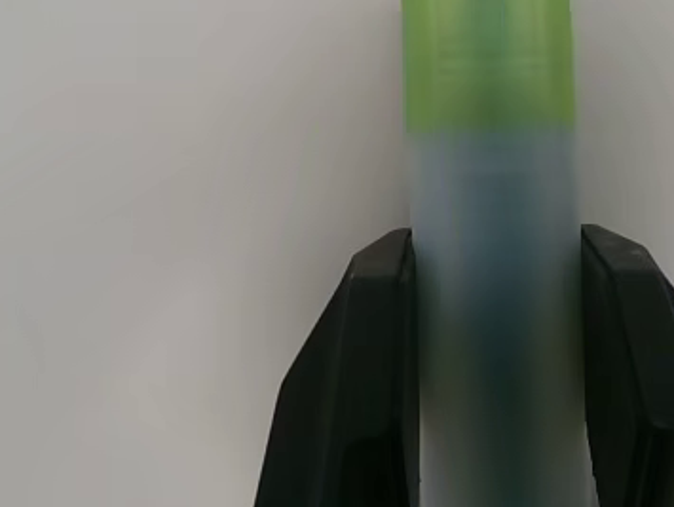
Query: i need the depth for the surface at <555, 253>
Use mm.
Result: It's roughly 103 millimeters from the lens.
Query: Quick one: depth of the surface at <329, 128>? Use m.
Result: Roughly 0.165 meters.
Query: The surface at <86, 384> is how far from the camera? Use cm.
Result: Roughly 18.2 centimeters.
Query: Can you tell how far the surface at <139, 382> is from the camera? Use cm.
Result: It's 17.8 centimeters away.
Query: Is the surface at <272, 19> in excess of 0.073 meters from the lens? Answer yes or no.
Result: yes
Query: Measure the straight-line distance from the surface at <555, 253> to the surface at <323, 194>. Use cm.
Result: Around 7.0 centimeters.
